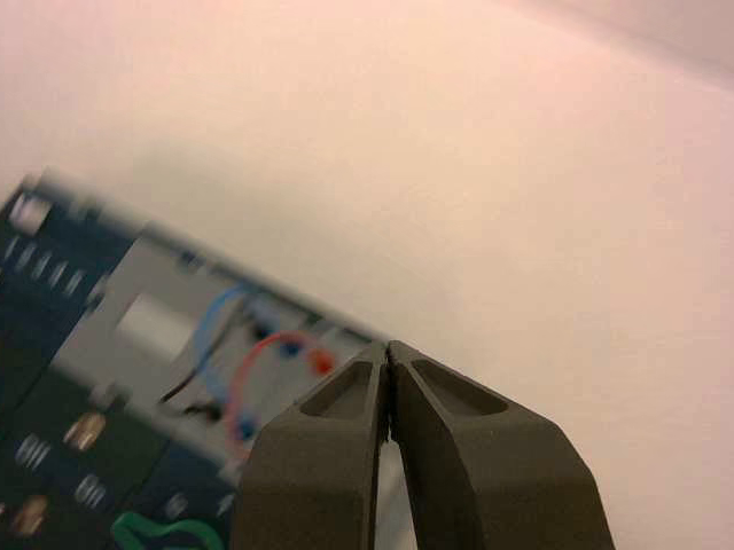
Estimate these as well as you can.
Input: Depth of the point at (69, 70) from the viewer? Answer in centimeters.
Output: 52.0 centimeters.
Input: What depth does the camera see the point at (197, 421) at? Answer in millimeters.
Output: The camera is 296 millimeters from the point at (197, 421).
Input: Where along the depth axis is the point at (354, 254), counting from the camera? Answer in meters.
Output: Roughly 0.426 meters from the viewpoint.
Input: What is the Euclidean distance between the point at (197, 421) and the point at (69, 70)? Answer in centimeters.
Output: Close to 44.3 centimeters.
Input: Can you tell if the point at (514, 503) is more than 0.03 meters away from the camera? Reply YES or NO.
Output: YES
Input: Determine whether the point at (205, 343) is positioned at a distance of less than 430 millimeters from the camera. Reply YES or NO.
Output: YES
